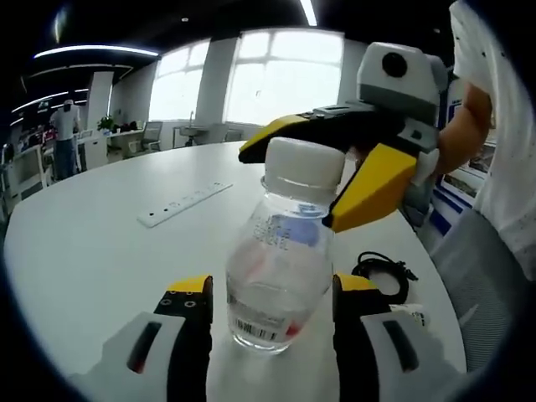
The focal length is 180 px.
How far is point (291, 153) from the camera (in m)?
0.060
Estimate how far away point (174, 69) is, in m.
2.627
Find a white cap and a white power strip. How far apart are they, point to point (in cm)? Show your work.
White cap: at (303, 161), depth ≈ 5.9 cm
White power strip: at (184, 204), depth ≈ 35.1 cm
Difference across the image ≈ 20.4 cm
Depth difference = 35.1 - 5.9 = 29.2 cm
Straight-line distance = √(difference across the image² + depth difference²) = √(20.4² + 29.2²) = 35.6 cm
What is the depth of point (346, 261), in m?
0.263
